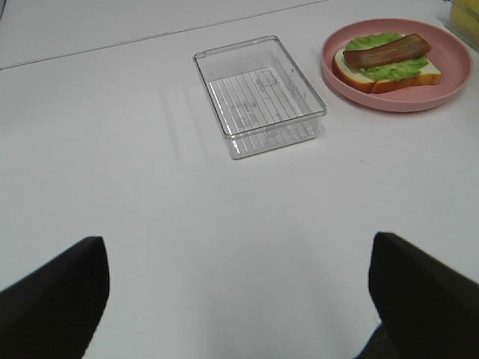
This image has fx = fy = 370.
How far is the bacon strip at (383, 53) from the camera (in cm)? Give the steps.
Real size ≈ 12.2 cm
Edges: (348, 62), (427, 42)
Size in pixels = √((427 - 348)² + (62 - 42)²) = 81 px
Distance = focal length × real size / size in pixels = 370 × 12.2 / 81 = 55.7 cm
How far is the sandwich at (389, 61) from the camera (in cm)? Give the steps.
Real size ≈ 13.3 cm
Edges: (333, 70), (426, 56)
Size in pixels = √((426 - 333)² + (70 - 56)²) = 94 px
Distance = focal length × real size / size in pixels = 370 × 13.3 / 94 = 52.4 cm
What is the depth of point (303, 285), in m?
0.361
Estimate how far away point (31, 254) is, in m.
0.403
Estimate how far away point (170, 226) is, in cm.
41.5
